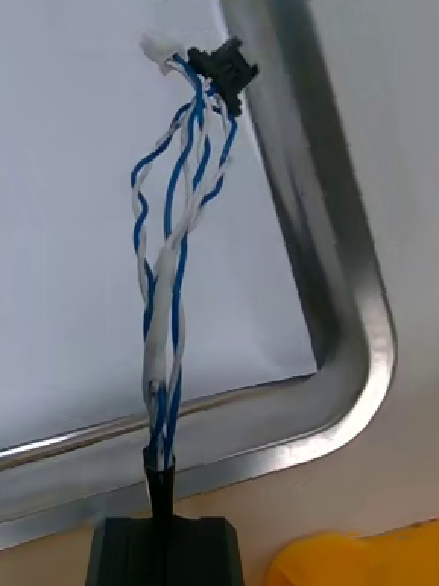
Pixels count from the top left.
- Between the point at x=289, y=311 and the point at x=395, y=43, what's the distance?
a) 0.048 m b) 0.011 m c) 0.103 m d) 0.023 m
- c
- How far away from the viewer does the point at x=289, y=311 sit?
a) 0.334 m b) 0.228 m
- b
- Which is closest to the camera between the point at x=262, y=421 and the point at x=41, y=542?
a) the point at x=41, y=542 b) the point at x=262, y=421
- b
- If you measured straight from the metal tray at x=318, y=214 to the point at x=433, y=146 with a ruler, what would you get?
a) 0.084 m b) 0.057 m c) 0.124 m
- b
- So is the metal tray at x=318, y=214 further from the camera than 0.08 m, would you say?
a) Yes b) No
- a
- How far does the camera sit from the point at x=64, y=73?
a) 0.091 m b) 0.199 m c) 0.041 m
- b
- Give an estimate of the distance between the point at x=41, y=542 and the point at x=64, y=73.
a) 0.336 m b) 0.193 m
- b
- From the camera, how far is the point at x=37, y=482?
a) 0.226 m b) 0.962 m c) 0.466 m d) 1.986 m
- a
